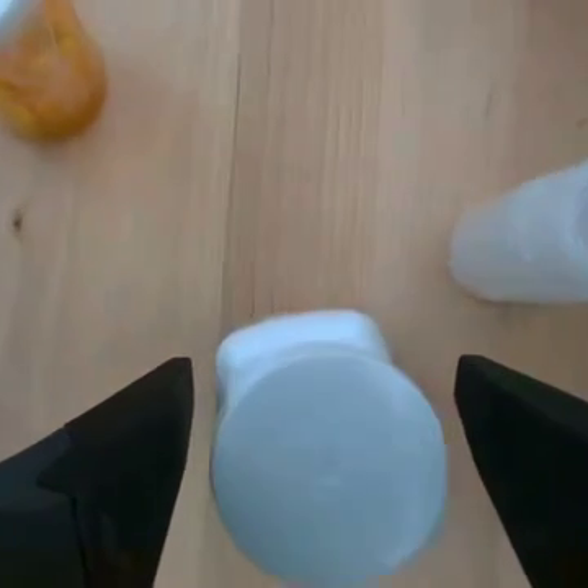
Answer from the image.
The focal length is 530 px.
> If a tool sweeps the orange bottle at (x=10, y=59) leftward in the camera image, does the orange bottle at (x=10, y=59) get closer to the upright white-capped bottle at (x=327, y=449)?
No
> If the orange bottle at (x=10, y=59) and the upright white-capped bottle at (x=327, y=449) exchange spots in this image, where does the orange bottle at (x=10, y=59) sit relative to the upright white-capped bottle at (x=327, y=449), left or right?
Right
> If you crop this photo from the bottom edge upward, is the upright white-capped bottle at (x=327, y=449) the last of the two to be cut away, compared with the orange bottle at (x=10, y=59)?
No
